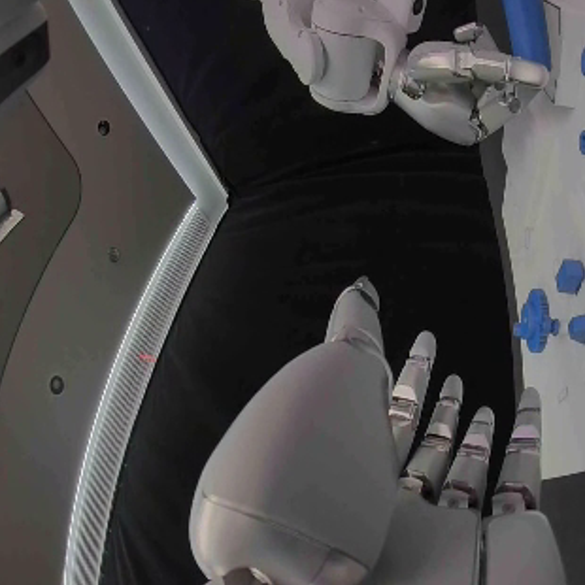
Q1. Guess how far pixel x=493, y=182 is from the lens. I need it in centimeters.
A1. It's roughly 40.0cm from the lens.

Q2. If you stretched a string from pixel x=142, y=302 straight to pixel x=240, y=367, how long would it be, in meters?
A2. It's about 0.869m.

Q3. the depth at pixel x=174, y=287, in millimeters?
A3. Somewhere near 1621mm.

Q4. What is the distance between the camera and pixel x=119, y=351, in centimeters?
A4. Pixel x=119, y=351 sits about 135.4cm away.

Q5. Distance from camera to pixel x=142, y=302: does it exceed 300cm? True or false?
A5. False

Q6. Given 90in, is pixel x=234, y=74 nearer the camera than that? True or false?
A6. True

